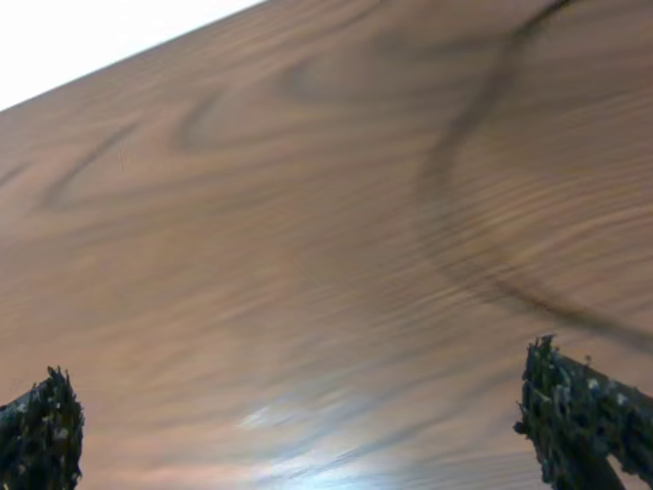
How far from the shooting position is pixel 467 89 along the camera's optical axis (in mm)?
302

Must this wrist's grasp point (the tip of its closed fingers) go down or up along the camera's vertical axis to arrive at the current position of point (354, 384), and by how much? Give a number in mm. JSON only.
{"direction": "down", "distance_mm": 57}

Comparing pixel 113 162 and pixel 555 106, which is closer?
pixel 555 106

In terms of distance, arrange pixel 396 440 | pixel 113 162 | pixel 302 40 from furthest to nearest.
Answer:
1. pixel 113 162
2. pixel 302 40
3. pixel 396 440

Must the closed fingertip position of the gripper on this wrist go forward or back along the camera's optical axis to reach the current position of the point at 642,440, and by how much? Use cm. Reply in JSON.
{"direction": "back", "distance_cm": 2.8}

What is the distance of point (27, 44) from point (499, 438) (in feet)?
1.422

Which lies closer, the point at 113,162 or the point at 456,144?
the point at 456,144

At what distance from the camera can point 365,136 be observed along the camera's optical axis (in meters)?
0.313

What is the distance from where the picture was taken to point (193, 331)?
1.050ft

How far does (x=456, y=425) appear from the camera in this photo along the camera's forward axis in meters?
0.277

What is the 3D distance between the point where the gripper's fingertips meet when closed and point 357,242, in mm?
215

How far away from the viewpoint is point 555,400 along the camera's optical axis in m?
0.085

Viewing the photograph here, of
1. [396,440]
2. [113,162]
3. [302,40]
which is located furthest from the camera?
[113,162]

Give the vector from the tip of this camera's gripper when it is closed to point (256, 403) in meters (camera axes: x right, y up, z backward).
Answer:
(-0.041, -0.076, -0.209)

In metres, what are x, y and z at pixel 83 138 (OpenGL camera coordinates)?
(-0.211, 0.093, -0.365)

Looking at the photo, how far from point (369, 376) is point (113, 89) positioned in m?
0.314

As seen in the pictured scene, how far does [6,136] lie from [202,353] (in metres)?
0.283

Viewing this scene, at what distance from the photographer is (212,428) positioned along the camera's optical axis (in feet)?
1.008

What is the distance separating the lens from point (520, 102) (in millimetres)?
294

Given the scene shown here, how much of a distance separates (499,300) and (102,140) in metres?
0.331

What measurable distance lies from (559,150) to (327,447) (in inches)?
9.43

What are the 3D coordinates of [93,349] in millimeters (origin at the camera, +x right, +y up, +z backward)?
(-186, -83, -336)

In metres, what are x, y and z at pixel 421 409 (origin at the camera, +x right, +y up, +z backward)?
(0.058, -0.103, -0.282)

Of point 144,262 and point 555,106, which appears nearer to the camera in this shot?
point 555,106

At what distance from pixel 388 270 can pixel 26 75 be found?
342mm

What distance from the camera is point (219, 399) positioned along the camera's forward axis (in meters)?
0.309

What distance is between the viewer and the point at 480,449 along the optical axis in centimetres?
27.2
